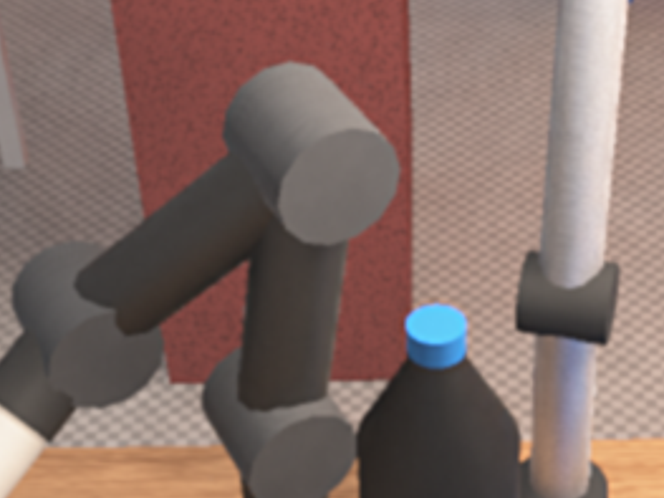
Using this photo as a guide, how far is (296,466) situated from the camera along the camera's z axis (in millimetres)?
936

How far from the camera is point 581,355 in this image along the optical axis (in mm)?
978

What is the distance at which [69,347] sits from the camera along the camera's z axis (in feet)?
3.016

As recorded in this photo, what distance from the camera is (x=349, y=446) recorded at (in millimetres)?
947

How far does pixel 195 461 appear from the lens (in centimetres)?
115.8

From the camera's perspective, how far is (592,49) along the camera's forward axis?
2.895 feet

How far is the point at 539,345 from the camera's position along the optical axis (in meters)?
0.986
